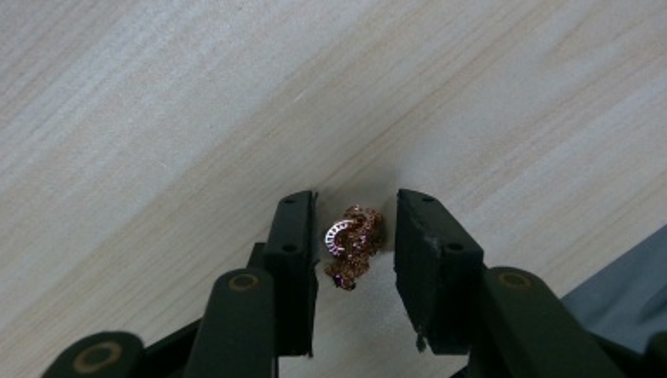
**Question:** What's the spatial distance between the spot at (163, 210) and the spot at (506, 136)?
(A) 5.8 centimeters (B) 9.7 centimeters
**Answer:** B

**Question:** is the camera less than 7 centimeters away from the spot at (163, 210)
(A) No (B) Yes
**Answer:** A

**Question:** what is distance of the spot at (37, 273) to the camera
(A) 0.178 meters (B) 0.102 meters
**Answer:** B

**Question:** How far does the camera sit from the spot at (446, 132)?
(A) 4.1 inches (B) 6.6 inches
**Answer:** A

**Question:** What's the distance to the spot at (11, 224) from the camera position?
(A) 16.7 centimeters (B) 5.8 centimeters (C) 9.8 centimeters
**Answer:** C

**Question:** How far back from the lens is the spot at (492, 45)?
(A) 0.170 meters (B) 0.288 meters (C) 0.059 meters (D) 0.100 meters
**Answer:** D

